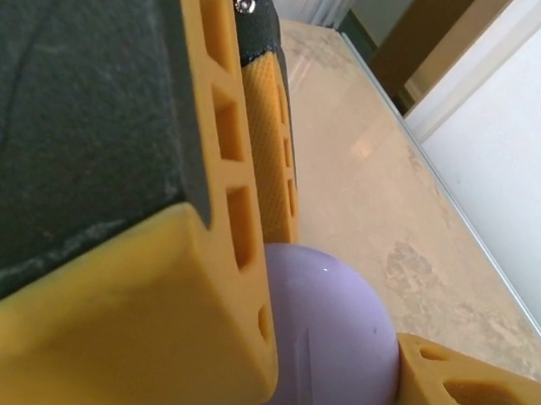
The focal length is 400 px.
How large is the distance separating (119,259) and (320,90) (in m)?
0.62

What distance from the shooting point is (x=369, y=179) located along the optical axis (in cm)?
54.0

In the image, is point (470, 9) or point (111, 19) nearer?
point (111, 19)

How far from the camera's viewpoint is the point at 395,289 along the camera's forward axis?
443 millimetres

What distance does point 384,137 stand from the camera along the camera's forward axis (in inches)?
24.28

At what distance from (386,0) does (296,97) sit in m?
2.51

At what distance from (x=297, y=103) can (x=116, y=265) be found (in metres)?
0.56

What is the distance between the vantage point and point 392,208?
52.5 cm

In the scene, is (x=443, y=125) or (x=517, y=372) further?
(x=443, y=125)

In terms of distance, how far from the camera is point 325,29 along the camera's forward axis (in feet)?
2.46

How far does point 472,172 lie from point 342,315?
678 mm

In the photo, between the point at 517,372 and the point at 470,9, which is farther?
the point at 470,9

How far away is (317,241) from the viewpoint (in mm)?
437

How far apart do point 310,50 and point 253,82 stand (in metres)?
0.62

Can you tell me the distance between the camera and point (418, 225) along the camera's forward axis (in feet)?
1.73

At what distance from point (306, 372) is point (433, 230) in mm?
509

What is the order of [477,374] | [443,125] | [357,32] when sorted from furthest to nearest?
[357,32], [443,125], [477,374]

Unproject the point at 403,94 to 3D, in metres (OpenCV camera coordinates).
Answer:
(0.259, -0.211, 0.772)

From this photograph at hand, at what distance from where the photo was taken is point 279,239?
0.10 m

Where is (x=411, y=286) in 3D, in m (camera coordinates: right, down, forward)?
(0.164, 0.098, 0.456)

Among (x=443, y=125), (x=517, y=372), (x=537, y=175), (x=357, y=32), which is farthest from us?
(x=357, y=32)

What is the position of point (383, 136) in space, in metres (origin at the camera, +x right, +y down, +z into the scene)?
(0.176, -0.103, 0.617)

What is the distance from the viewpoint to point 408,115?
76.4cm
